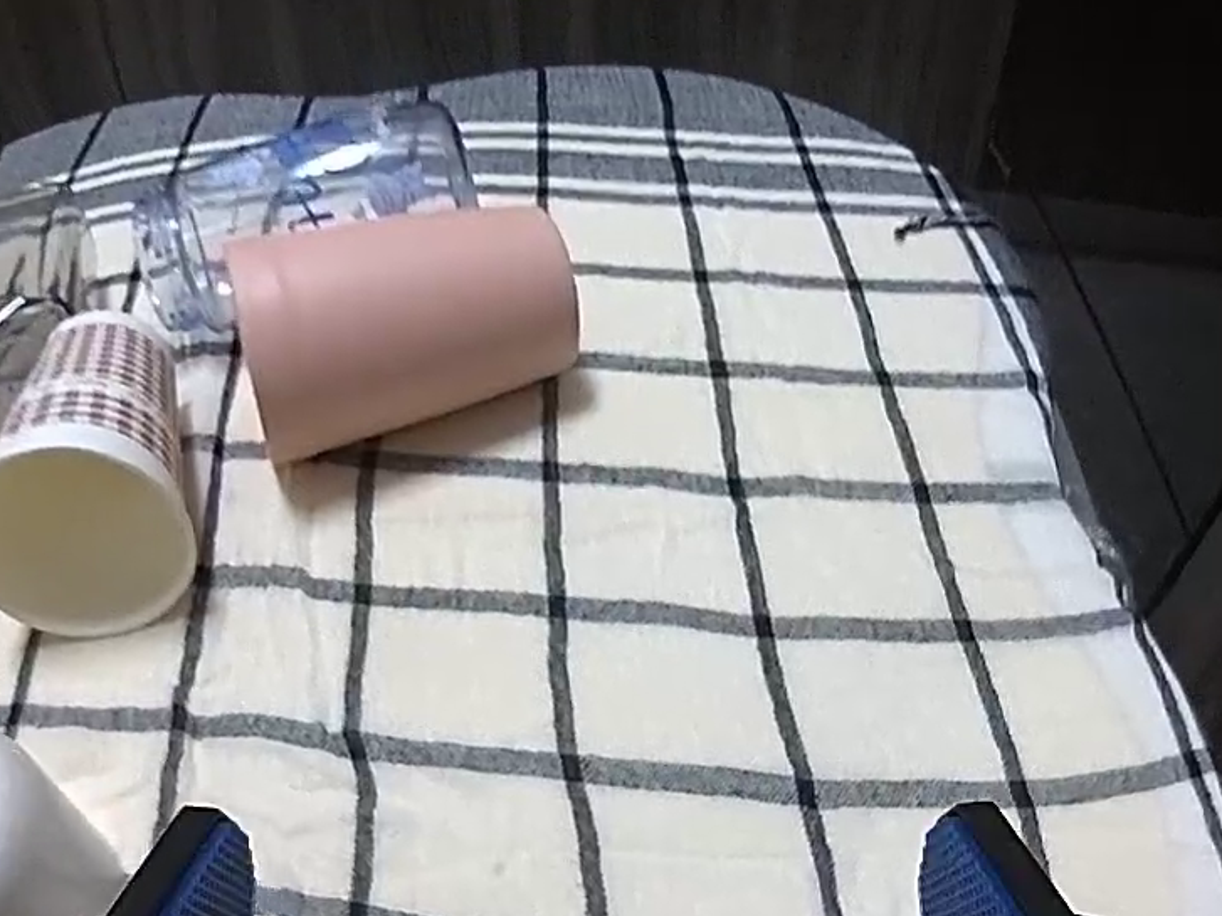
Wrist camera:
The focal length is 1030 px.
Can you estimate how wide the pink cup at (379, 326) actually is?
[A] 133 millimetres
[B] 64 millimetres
[B] 64 millimetres

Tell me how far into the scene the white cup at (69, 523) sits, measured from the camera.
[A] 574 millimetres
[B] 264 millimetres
[B] 264 millimetres

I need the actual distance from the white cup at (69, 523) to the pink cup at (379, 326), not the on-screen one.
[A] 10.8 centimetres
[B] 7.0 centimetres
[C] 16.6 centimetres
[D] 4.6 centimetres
[A] 10.8 centimetres

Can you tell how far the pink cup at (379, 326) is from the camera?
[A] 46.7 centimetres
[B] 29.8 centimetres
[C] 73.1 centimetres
[B] 29.8 centimetres

